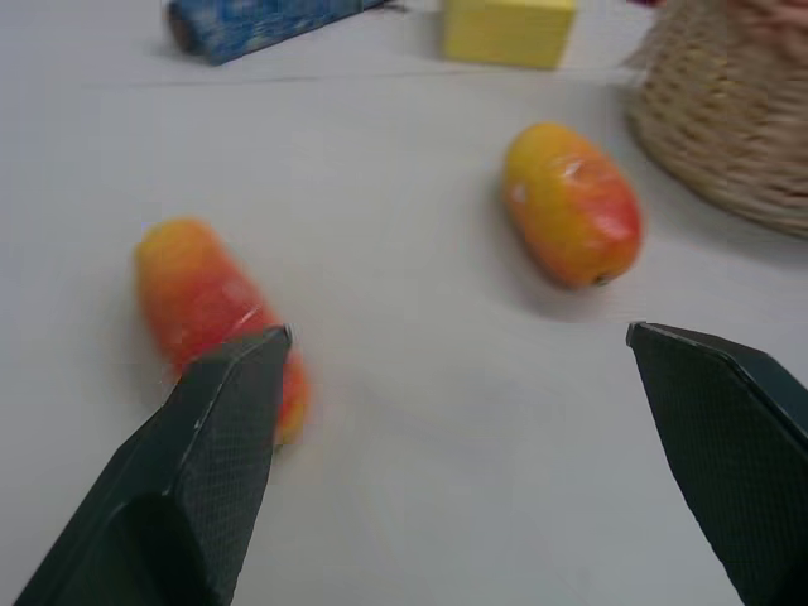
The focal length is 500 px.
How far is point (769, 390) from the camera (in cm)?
6.6
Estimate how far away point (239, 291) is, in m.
0.189
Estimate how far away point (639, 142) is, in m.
0.331
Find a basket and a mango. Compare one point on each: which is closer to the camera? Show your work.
Basket: pixel (720, 100), depth: about 28.6 cm
Mango: pixel (571, 202), depth: about 22.8 cm
Depths: 22.8 < 28.6
Closer to the camera: mango
